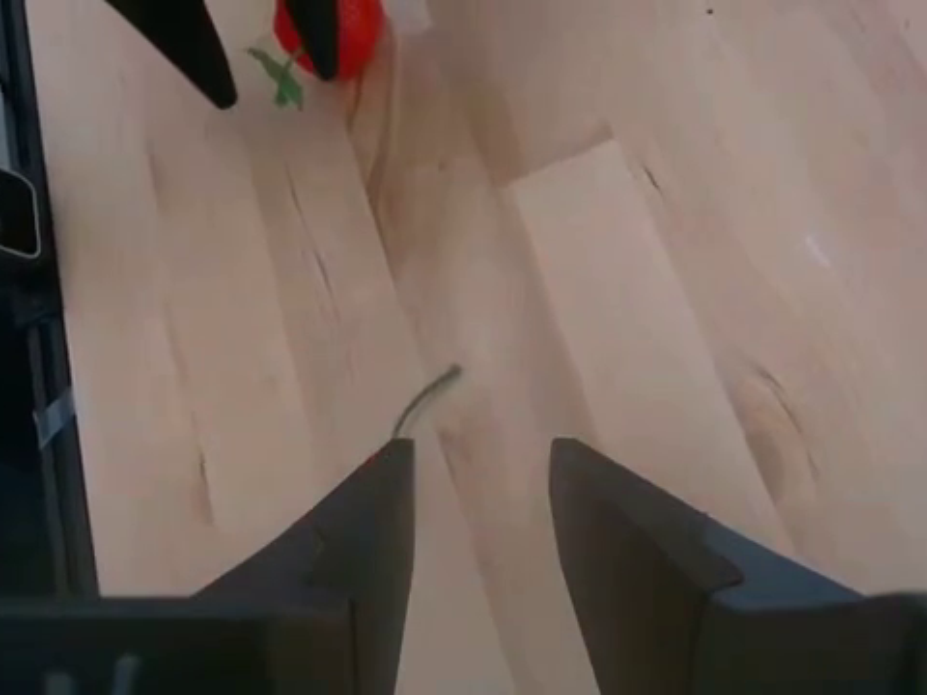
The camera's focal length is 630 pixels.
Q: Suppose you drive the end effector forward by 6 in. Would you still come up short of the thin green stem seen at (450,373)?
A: no
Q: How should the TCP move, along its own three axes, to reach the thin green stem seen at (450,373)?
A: 0.2 in left, 1.2 in down and 4.4 in forward
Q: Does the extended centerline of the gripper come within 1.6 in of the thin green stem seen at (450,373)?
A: yes
